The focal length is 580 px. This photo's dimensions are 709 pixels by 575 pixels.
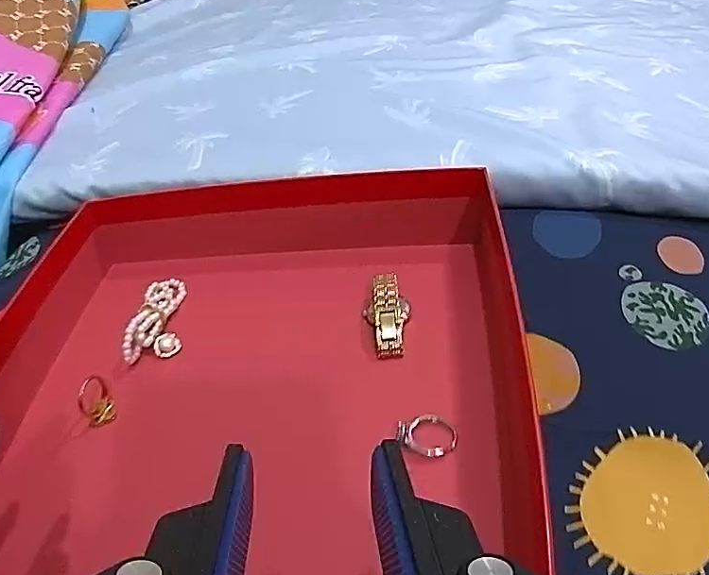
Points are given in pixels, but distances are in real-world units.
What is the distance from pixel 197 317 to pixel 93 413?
78mm

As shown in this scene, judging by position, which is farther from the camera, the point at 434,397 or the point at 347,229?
the point at 347,229

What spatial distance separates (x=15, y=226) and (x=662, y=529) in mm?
481

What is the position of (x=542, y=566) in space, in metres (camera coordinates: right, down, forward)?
(0.052, 0.075, 0.141)

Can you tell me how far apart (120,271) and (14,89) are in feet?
0.919

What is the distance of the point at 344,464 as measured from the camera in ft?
0.757

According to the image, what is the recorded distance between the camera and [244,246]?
34.5 cm

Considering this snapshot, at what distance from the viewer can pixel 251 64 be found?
0.522m

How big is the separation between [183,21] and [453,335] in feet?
2.175

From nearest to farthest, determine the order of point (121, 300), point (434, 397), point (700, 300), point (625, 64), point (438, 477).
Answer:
1. point (438, 477)
2. point (434, 397)
3. point (700, 300)
4. point (121, 300)
5. point (625, 64)

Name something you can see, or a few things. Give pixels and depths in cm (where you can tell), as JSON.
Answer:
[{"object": "gold watch", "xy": [386, 314], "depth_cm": 27.8}, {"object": "silver ring", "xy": [427, 434]}, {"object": "red tray", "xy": [525, 401], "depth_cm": 19.4}, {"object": "gold ring", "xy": [97, 398]}]

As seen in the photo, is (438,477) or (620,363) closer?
(438,477)

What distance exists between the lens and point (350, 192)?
1.050ft

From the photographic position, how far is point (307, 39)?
0.574m

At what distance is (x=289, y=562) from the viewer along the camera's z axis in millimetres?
198

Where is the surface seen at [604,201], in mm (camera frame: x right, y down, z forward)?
(153, -53, 332)

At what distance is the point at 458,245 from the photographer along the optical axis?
332 mm

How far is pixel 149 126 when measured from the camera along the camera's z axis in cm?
43.9
